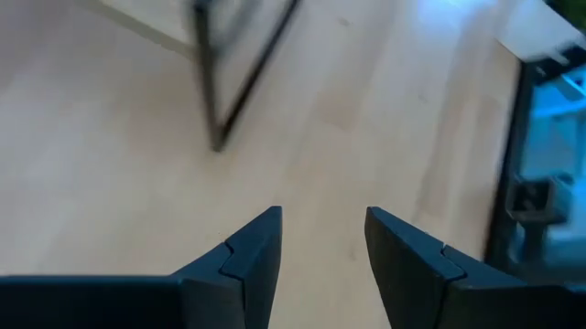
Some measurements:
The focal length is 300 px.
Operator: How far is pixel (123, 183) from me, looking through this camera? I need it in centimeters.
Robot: 24.5 cm
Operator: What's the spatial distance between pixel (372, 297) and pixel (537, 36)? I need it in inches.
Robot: 14.6 in
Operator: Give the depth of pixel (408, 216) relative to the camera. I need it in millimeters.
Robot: 305 mm
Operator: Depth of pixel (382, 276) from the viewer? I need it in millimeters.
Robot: 89 mm
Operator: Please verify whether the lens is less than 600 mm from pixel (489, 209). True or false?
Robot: true
